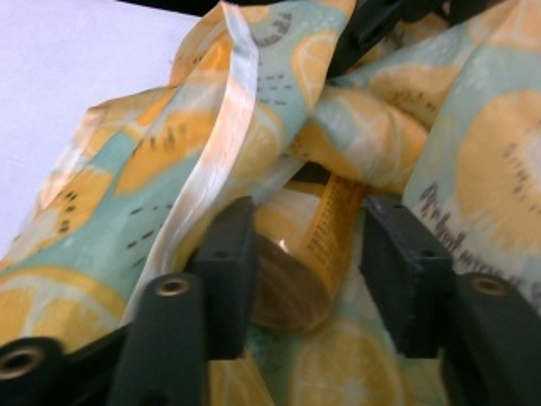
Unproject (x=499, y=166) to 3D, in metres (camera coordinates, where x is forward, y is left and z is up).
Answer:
(0.098, -0.062, 0.010)

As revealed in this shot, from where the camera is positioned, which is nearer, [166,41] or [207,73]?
[207,73]

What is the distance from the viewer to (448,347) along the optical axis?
70mm

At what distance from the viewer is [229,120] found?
10.4 cm

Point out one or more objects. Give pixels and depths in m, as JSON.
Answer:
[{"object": "yellow cylinder", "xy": [300, 273], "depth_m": 0.127}]

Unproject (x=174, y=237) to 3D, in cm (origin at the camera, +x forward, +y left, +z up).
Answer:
(8.4, 2.2, -0.8)

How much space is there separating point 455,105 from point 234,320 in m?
0.078

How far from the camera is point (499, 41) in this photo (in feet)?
0.314

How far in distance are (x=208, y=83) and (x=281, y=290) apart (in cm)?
7.6

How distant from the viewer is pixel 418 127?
0.443 ft

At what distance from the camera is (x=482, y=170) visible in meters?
0.101

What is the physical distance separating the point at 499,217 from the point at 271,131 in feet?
0.207

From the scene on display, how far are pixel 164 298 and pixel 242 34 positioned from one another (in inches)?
2.90

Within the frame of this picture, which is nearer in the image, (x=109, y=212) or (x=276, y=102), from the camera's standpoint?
(x=109, y=212)

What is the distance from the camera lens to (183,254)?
3.41 inches

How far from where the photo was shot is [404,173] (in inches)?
5.24

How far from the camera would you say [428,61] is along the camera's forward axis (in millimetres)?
124
